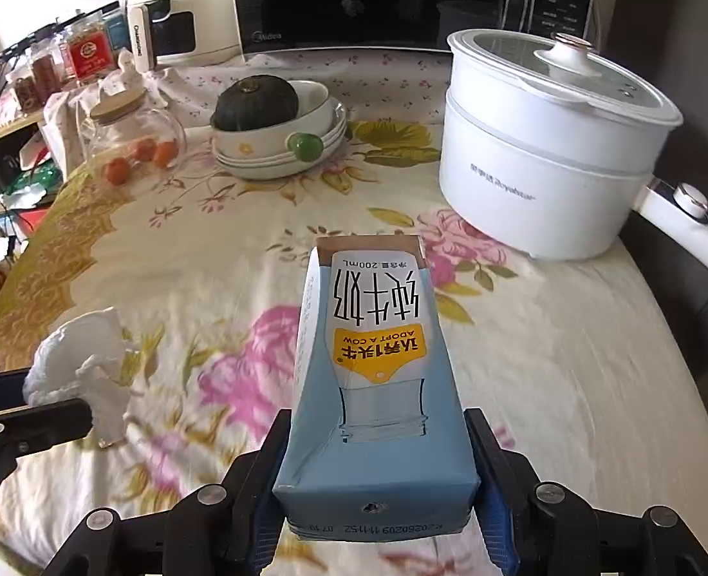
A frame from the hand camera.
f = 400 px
Prompt: which one closer to camera, the point at (465, 44) or the point at (179, 68)?
Response: the point at (465, 44)

Prompt: From where this photo was taken, how far away is the point at (134, 100)?
Response: approx. 15.5 inches

Prompt: What's the distance to the point at (354, 1) from the camera position?
Response: approx. 15.5 inches

Prompt: Need depth of the point at (327, 123) from the camera.
Response: approx. 16.9 inches

Prompt: Measure the point at (465, 44) to the point at (267, 158), straight line.
Response: approx. 9.3 inches

Prompt: Say the depth of the point at (267, 158).
Response: approx. 16.3 inches

Prompt: Work out how far the point at (149, 51) is from the camera's viewpoint.
Response: approx. 18.6 inches

